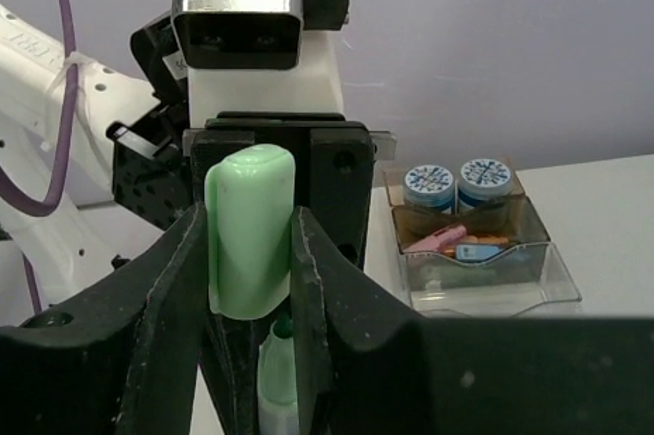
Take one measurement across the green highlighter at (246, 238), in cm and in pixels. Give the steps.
True span ≈ 4.5 cm
Opposite edges: (242, 319), (251, 147)
Apparent span = √((251 - 242)² + (319 - 147)²) = 172 px
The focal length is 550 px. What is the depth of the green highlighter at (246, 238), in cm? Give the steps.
Distance = focal length × true span / apparent span = 550 × 4.5 / 172 = 14.4 cm
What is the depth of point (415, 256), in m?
0.64
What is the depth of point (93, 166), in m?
0.35
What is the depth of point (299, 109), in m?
0.21
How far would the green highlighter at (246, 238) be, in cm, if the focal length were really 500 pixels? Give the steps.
Distance = focal length × true span / apparent span = 500 × 4.5 / 172 = 13.1 cm
